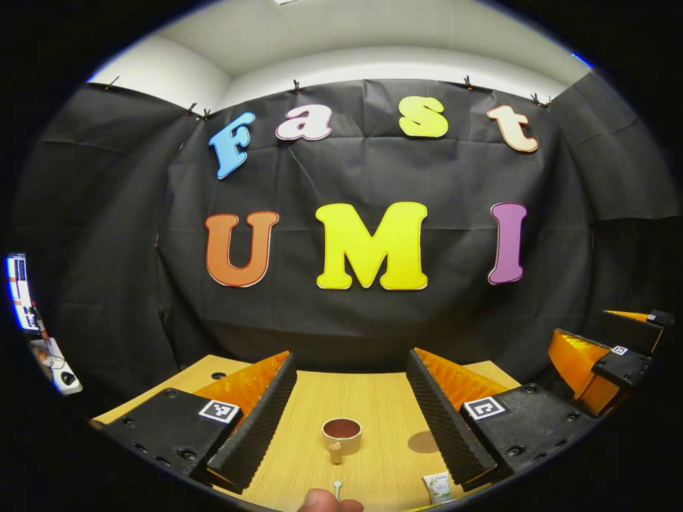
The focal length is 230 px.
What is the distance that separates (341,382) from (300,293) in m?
0.329

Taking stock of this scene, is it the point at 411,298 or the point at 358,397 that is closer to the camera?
the point at 358,397

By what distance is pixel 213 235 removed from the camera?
71.1 centimetres

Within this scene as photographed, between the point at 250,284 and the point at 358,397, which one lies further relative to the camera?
the point at 250,284

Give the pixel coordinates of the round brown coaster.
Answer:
[422,441]

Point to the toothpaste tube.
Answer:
(437, 488)

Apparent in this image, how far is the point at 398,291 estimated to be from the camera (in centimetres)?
62.8

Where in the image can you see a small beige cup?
(341, 435)

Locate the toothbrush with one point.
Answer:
[337,487]

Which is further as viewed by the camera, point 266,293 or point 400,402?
point 266,293

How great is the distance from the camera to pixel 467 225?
1.963ft

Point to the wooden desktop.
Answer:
(300, 462)

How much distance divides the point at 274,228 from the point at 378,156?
1.413 ft

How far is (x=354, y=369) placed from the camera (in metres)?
0.634

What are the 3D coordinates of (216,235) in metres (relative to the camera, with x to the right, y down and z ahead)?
(-0.444, -0.085, 0.711)

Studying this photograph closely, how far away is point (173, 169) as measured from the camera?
71.5 cm

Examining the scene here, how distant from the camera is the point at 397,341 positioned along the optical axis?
0.620 meters

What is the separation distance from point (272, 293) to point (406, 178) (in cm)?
57.8

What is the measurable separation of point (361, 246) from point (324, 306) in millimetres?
227

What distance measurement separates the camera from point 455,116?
621mm

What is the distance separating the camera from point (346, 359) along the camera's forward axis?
634mm

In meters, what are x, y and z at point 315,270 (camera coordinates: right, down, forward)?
(-0.077, 0.049, 0.663)
